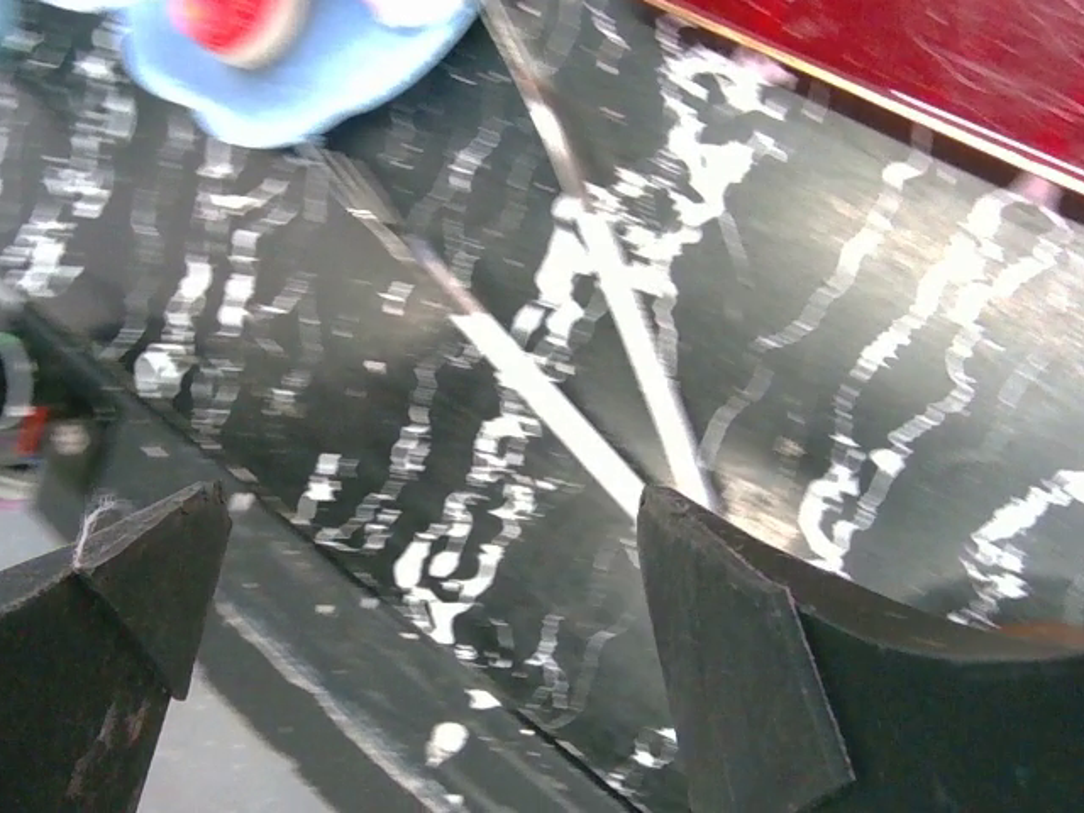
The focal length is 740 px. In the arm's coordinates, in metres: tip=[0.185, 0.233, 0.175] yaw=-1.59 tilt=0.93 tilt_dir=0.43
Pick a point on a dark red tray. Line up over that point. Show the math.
Dark red tray: at (1040, 80)
Spot straight below the gripper: (648, 434)
Offset right in the image: about 0.122 m
Offset up in the image: about 0.115 m
Image right, in the arm's axes = (cos(yaw), sin(yaw)) = (cos(-1.59), sin(-1.59)) = (-0.019, -1.000)
Image up, in the arm's axes = (-sin(yaw), cos(yaw)) = (1.000, -0.019)
Move = offset right * image right + offset up * image up = 0.122 * (-0.019, -1.000) + 0.115 * (1.000, -0.019) = (0.113, -0.124) m
Target = tip + move = (0.185, 0.233) + (0.113, -0.124) = (0.298, 0.109) m
Length of the move = sqrt(0.113^2 + (-0.124)^2) = 0.168 m
Lined up before the move (within 0.02 m)? 0.168 >= 0.02, so no
